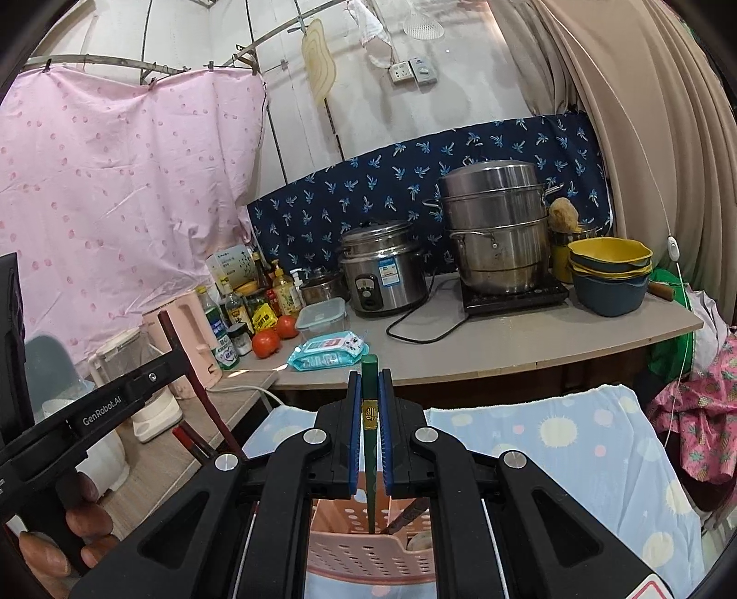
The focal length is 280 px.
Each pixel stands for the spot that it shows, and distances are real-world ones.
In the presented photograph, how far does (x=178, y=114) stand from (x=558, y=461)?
1432mm

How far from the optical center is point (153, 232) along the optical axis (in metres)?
0.693

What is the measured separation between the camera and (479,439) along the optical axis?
0.368 m

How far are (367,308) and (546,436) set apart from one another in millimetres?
603

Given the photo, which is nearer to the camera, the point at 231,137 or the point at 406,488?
the point at 406,488

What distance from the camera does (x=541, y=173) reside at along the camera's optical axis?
79.7 cm

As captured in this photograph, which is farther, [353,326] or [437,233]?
[437,233]

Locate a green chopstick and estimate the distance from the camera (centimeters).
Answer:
[370, 392], 11.8 centimeters

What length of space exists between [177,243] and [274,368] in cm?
57.7

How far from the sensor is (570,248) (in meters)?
0.588

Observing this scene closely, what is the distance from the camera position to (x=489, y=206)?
57.8cm

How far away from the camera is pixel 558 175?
0.753 metres

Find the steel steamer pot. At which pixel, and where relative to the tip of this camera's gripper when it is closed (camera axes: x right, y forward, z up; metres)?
(498, 231), offset (0.288, 0.457, 0.215)

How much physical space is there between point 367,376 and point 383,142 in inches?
44.47

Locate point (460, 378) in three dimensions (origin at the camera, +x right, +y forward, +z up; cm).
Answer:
(16.9, 50.6, -12.9)

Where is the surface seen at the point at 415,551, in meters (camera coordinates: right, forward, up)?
(0.035, 0.162, -0.189)

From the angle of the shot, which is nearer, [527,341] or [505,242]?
[527,341]

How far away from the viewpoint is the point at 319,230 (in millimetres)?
1119

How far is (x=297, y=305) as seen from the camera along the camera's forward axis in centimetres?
104.5
